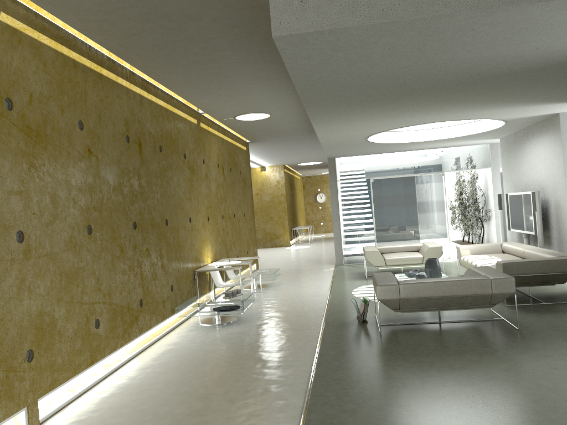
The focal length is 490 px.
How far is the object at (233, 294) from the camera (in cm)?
710.5
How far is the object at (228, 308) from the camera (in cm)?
675.3
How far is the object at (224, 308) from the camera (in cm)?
675.3
